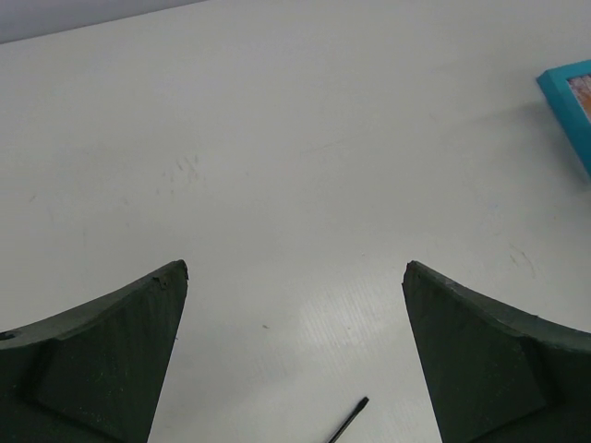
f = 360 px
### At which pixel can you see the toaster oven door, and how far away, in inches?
I can't spot any toaster oven door.

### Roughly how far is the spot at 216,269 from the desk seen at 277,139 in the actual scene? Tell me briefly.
Looks like 6.7 inches.

